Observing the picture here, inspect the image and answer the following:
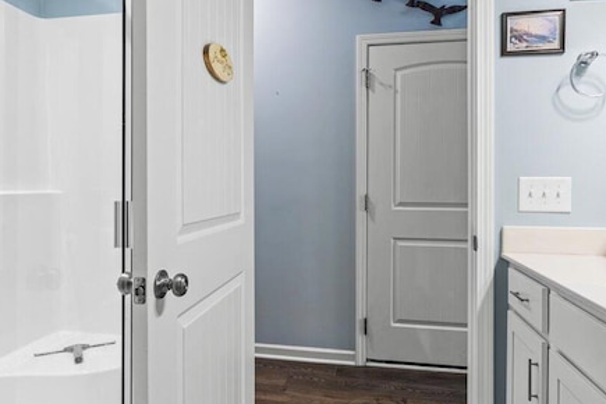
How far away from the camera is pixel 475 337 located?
5.85ft

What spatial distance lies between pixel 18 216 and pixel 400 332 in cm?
217

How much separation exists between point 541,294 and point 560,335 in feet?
0.48

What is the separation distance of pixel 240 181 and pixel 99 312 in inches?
39.1

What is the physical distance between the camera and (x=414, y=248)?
2.89 meters

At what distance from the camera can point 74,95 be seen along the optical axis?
1.99m

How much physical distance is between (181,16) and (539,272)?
46.9 inches

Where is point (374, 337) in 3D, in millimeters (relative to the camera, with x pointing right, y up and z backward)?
(429, -828, -2926)

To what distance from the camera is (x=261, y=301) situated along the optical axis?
3019 mm

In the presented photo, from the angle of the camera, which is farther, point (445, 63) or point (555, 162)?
point (445, 63)

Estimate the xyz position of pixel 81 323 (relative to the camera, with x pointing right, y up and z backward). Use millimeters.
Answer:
(-978, -535, -2040)

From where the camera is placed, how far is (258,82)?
296 cm

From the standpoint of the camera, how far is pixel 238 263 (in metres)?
1.64

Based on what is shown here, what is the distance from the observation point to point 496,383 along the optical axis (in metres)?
1.78

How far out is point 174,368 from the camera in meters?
1.12

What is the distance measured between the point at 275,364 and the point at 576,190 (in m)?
1.96

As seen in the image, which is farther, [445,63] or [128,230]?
[445,63]

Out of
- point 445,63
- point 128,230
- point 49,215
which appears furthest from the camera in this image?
point 445,63

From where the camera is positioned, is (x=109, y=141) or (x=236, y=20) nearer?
(x=236, y=20)

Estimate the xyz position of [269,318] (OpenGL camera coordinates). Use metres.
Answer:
(-0.22, -0.74, -3.01)

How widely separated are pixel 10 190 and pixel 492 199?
1.81 metres

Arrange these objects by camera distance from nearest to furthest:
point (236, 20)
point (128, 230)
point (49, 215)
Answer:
1. point (128, 230)
2. point (236, 20)
3. point (49, 215)

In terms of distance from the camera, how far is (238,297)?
1.66 m
